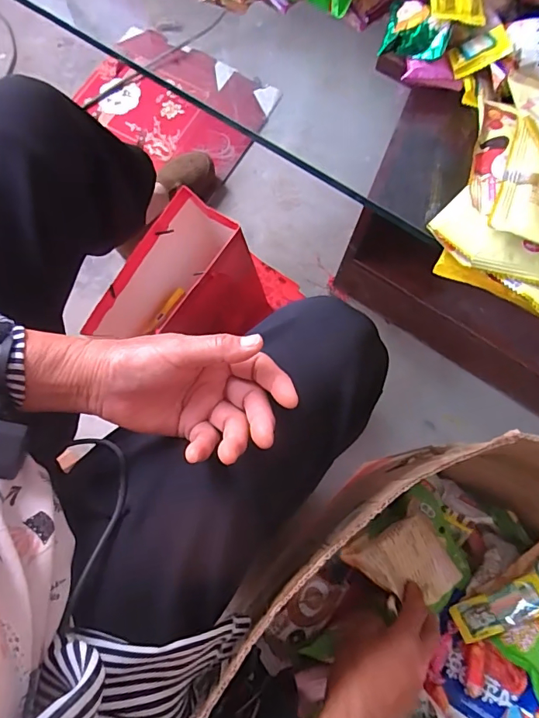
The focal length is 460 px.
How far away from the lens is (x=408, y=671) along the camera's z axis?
0.399 m

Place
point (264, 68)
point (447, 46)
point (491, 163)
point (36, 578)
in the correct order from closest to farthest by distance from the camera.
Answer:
point (36, 578), point (491, 163), point (447, 46), point (264, 68)

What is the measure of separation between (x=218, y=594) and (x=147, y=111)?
0.954m

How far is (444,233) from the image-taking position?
0.316 metres

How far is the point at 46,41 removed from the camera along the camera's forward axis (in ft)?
3.403

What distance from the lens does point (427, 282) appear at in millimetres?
681

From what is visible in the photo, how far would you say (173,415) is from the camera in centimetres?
33.8

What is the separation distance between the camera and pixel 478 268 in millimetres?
308

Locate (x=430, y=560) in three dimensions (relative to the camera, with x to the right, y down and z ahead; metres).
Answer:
(0.173, 0.218, 0.509)

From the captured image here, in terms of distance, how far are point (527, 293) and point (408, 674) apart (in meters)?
0.328

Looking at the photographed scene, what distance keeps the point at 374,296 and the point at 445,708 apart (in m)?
0.563

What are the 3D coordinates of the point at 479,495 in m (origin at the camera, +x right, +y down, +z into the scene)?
(0.247, 0.162, 0.558)

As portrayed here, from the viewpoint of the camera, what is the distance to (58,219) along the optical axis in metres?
0.412

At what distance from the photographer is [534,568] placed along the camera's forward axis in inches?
20.31

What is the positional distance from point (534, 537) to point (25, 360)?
565mm

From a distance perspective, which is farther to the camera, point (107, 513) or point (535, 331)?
point (535, 331)

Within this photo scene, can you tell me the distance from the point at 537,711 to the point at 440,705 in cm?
9.2

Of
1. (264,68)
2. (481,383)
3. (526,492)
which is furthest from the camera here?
(264,68)

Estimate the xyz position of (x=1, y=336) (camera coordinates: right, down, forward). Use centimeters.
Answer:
(-17.7, -1.5, 29.4)

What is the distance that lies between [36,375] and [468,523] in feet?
1.603

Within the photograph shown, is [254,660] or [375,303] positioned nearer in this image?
[254,660]

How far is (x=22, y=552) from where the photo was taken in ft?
0.919

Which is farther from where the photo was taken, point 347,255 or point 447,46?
point 347,255
